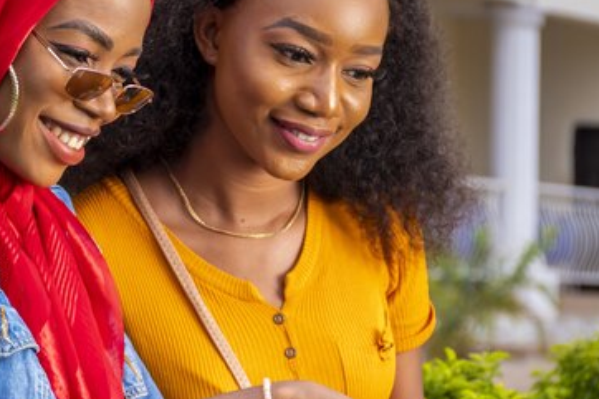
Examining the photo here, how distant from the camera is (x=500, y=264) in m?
11.9

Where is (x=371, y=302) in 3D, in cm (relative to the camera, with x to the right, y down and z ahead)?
(12, 18, 254)

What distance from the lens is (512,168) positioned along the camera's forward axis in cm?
1369

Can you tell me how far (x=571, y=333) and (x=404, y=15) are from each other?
464 inches

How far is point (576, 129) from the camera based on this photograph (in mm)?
17801

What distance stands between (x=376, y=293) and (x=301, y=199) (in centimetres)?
22

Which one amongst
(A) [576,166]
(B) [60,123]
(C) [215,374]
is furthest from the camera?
(A) [576,166]

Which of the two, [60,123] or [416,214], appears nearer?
[60,123]

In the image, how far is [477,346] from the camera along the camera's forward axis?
35.9 ft

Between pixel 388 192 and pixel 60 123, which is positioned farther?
pixel 388 192

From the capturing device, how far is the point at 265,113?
2364 millimetres

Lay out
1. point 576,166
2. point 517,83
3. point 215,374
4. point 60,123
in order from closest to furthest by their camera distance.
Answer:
point 60,123 < point 215,374 < point 517,83 < point 576,166

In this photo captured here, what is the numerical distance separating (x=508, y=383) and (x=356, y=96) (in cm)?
748

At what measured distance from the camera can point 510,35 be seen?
46.0 ft

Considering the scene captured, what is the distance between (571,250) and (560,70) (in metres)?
3.37

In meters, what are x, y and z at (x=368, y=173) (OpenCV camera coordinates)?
(0.12, -0.05, 2.66)

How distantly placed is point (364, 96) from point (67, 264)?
2.38ft

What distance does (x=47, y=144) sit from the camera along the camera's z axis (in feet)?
5.84

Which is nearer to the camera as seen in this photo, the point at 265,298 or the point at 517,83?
the point at 265,298

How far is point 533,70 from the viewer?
13.9 meters

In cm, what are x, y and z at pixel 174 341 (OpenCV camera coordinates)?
(-20, 23, 233)

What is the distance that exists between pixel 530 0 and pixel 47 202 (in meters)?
12.6

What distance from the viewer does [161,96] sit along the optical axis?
2.58 metres
